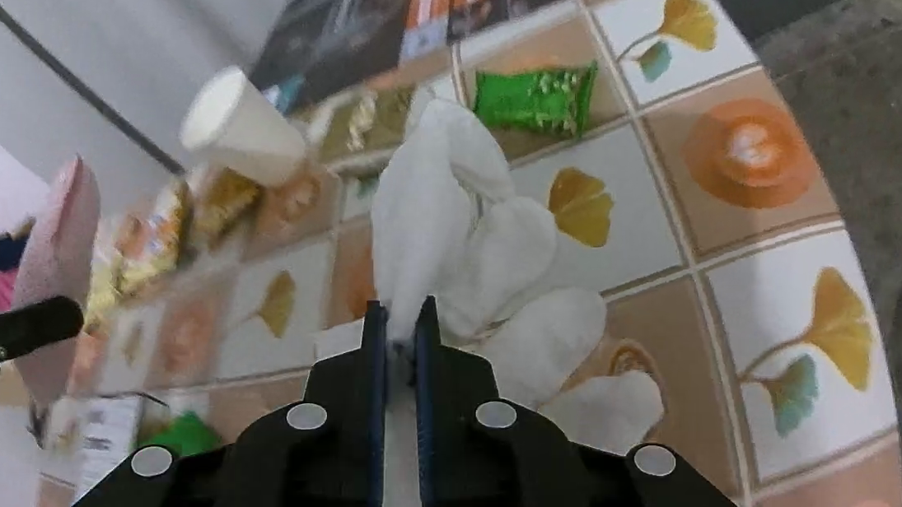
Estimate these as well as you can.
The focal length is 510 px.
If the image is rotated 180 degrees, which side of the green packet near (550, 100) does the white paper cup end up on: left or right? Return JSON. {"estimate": "right"}
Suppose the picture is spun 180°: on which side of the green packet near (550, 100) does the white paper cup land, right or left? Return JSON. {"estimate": "right"}
